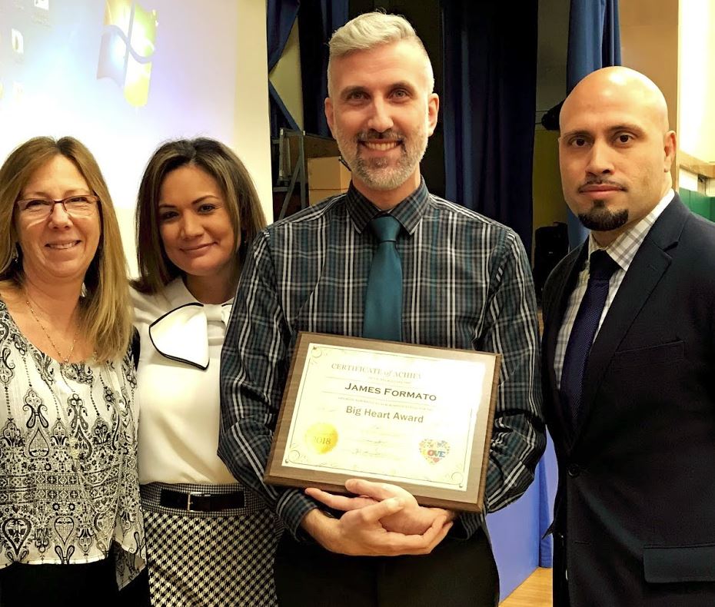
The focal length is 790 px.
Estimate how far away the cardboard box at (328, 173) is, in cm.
448.4
